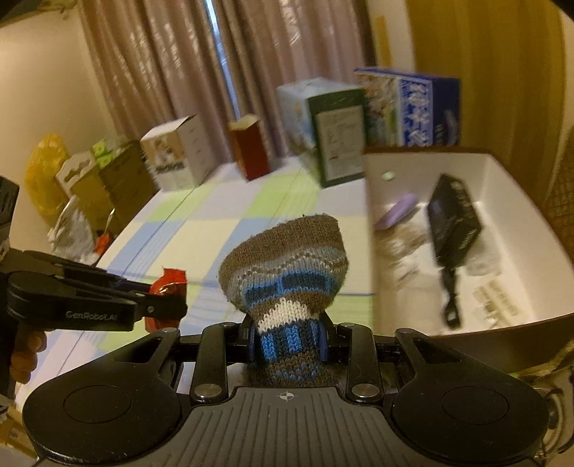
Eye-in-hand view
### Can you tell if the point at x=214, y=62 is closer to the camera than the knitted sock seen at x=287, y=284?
No

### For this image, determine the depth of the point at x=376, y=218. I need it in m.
Looking through the camera, the point at x=376, y=218 is about 0.453 metres away.

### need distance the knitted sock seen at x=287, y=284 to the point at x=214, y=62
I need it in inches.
The knitted sock seen at x=287, y=284 and the point at x=214, y=62 sit about 61.6 inches from each other.

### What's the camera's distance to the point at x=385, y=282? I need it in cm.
From the viewpoint of this photo, the point at x=385, y=282 is 35.2 centimetres away.

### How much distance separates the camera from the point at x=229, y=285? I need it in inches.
The point at x=229, y=285 sits 5.6 inches from the camera.

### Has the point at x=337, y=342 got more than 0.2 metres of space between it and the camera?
No

